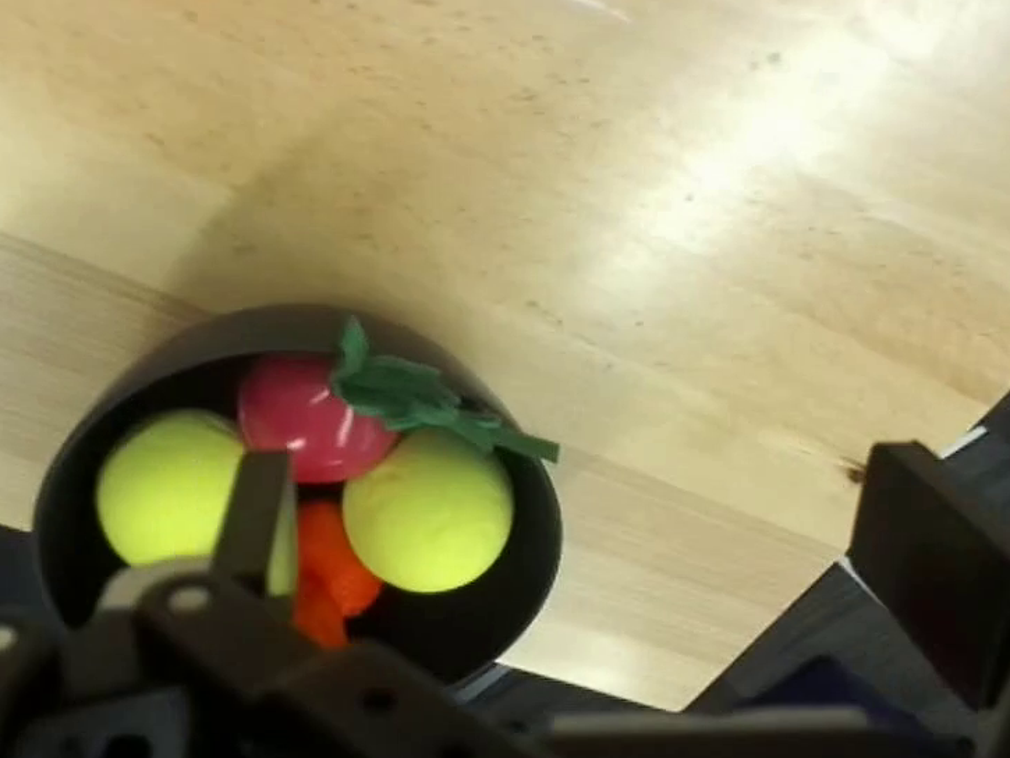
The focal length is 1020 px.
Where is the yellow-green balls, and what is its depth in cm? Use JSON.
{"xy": [428, 517], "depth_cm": 36.3}
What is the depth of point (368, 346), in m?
0.334
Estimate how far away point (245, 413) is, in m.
0.356
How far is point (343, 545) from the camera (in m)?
0.388
